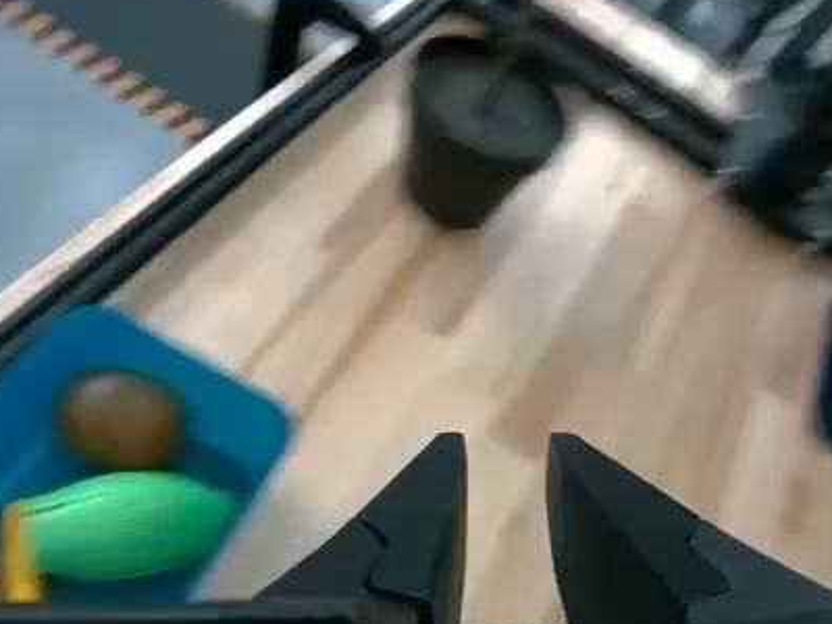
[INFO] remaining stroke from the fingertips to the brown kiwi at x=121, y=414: 19.8 centimeters
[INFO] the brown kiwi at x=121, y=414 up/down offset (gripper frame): 8.5 centimeters down
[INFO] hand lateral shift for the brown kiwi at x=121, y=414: 17.3 centimeters left
